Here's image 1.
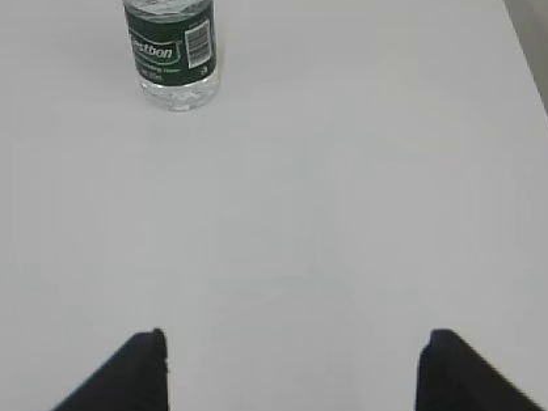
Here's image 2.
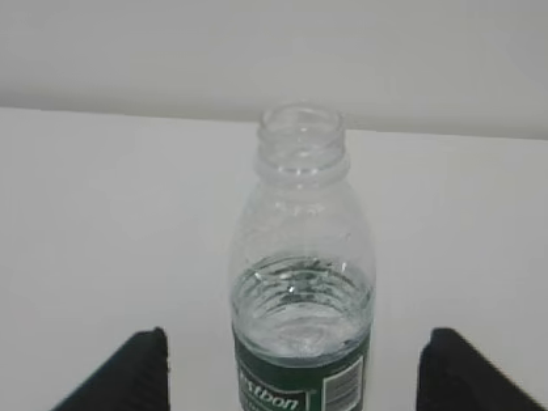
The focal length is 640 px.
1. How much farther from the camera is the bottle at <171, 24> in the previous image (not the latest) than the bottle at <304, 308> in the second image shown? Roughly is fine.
17 cm.
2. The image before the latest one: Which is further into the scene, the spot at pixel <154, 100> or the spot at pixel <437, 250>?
The spot at pixel <154, 100>.
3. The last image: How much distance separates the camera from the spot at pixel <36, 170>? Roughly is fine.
~48 cm.
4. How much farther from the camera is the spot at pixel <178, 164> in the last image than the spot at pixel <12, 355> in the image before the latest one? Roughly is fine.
14 cm.
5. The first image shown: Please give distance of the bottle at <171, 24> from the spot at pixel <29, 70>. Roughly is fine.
~15 cm.
